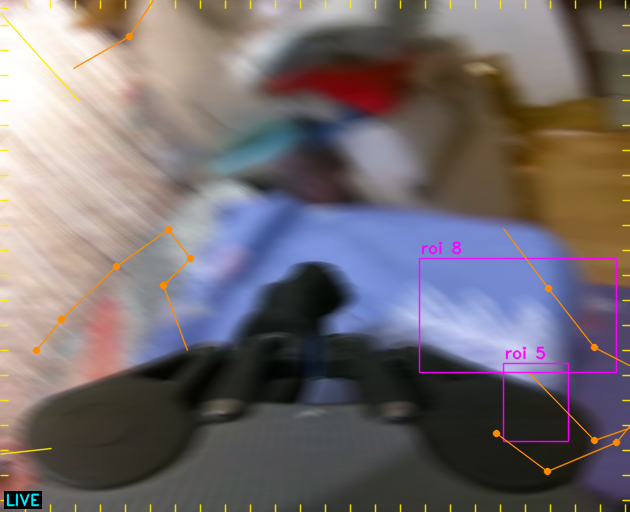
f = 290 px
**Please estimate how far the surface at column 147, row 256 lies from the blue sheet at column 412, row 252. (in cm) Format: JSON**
{"result_cm": 73.4}

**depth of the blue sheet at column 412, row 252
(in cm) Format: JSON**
{"result_cm": 33.3}

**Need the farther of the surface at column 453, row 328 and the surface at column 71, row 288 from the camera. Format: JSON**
{"result": "surface at column 71, row 288"}

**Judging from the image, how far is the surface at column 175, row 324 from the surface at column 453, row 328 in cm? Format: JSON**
{"result_cm": 51.1}

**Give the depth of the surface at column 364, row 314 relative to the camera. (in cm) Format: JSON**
{"result_cm": 31.4}

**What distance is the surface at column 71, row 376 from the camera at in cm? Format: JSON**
{"result_cm": 67.3}

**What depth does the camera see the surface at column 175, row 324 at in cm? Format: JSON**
{"result_cm": 54.6}

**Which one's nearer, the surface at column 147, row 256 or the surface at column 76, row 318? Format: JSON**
{"result": "surface at column 147, row 256"}

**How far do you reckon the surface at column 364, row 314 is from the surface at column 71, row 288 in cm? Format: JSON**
{"result_cm": 133.8}

